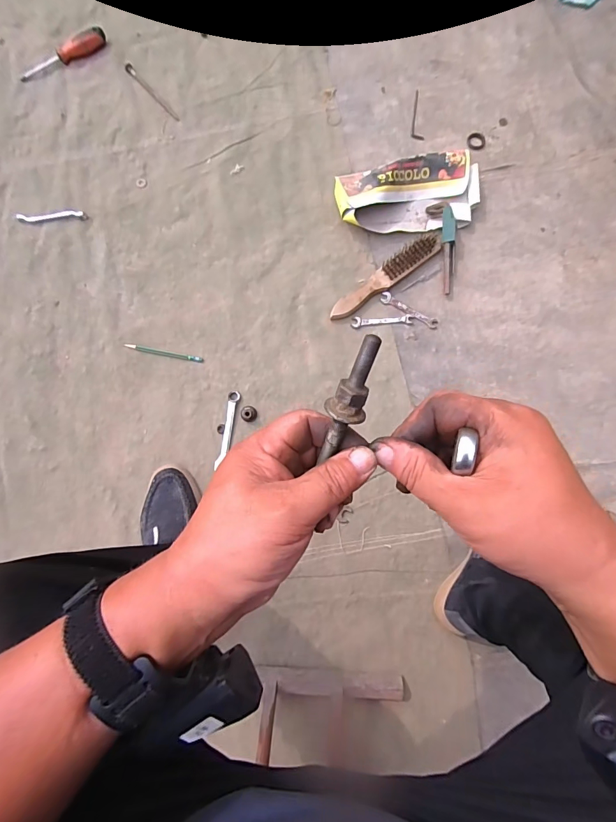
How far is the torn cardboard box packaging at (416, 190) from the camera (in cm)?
76.5
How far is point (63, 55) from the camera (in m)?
0.801
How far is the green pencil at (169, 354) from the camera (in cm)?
74.8
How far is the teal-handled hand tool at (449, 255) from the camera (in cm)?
76.0
